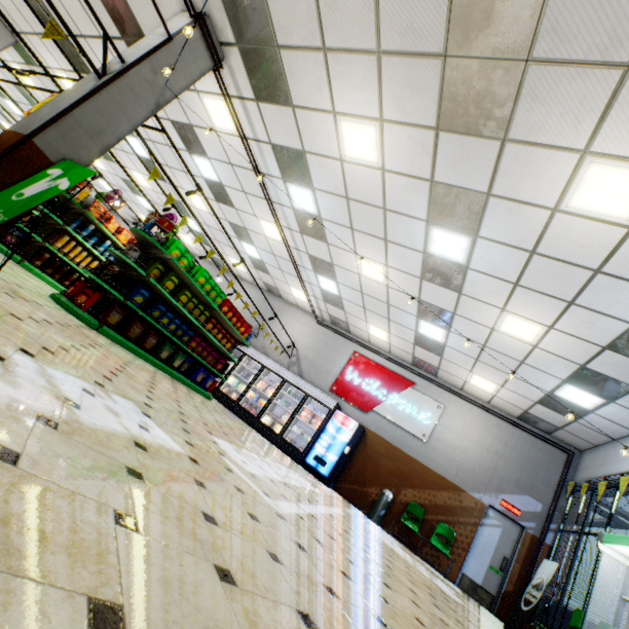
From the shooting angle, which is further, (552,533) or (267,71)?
(552,533)

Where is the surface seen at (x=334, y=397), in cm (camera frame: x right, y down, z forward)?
(73, 302, 1206)

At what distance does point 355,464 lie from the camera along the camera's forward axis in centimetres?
1080

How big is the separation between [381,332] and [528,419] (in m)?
5.09

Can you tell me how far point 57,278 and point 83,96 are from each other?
5.34 meters

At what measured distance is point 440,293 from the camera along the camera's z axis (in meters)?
7.63

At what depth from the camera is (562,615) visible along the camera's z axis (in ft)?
21.9

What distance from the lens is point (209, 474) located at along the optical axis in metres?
2.42

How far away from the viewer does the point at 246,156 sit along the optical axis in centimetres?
781

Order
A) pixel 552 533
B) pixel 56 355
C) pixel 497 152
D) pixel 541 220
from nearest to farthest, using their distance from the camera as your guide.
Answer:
pixel 56 355
pixel 497 152
pixel 541 220
pixel 552 533

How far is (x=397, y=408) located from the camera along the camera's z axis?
11.3 metres

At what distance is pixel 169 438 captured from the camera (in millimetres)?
2572

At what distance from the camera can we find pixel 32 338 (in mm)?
2498

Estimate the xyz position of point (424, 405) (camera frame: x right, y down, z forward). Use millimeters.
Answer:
(3745, 3082, 11221)

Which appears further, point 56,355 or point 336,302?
point 336,302

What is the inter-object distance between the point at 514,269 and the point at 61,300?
793 cm

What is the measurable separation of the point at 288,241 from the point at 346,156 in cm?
428

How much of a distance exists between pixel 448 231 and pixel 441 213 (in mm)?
423

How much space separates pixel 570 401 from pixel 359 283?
234 inches

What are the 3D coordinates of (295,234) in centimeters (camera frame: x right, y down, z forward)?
(-55, -229, 942)

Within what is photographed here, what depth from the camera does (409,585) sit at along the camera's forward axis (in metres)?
3.96

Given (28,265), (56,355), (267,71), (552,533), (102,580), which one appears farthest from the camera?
(552,533)

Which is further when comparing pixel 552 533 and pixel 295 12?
pixel 552 533
